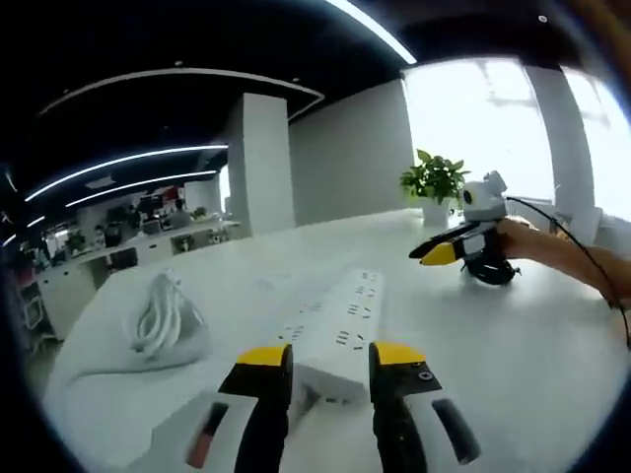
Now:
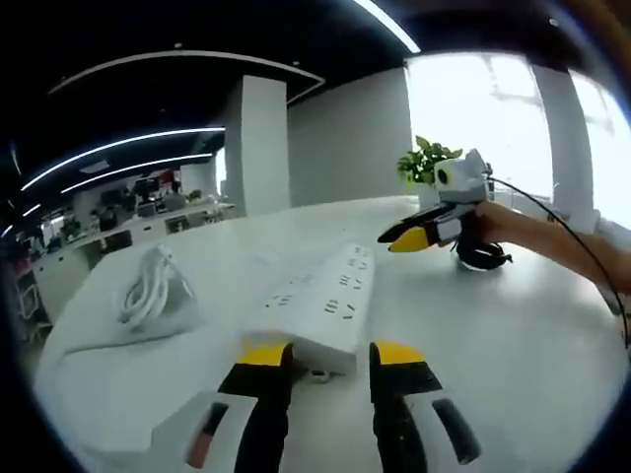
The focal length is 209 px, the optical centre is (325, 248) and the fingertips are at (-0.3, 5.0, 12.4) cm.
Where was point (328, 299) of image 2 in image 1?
[338, 328]
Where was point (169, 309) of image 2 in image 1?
[182, 337]
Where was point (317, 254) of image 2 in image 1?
[325, 278]
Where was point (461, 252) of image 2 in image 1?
[472, 268]
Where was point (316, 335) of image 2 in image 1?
[328, 364]
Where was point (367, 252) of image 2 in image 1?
[375, 276]
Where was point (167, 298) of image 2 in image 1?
[180, 328]
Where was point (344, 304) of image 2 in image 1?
[354, 335]
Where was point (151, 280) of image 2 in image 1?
[162, 309]
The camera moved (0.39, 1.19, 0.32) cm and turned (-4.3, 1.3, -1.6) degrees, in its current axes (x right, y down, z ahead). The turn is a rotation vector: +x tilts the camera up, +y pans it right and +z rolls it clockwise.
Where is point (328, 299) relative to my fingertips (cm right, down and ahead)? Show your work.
Match in image 1: (338, 328)
Lens distortion: too large to triangulate
Estimated depth ≈ 15.8 cm
Right of the camera = (x − centre x) × depth ÷ focal length = (328 − 325) × 15.8 ÷ 209 = 0.2 cm
Down from the camera = (y − centre y) × depth ÷ focal length = (299 − 248) × 15.8 ÷ 209 = 3.9 cm
From the fingertips = (right, down, depth) − fingertips = (0.2, 3.9, 15.8) − (-0.3, 5.0, 12.4) = (0.5, -1.1, 3.4) cm
Is that point where the fingertips would close? no
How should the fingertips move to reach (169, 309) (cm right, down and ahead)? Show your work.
Match in image 1: (182, 337)
Lens distortion: too large to triangulate
Estimated depth ≈ 17.2 cm
Right of the camera ≈ -17.0 cm
Down from the camera ≈ 6.7 cm
From the fingertips = (right, down, depth) − fingertips = (-17.0, 6.7, 17.2) − (-0.3, 5.0, 12.4) = (-16.7, 1.7, 4.8) cm
Is that point where the fingertips would close? no
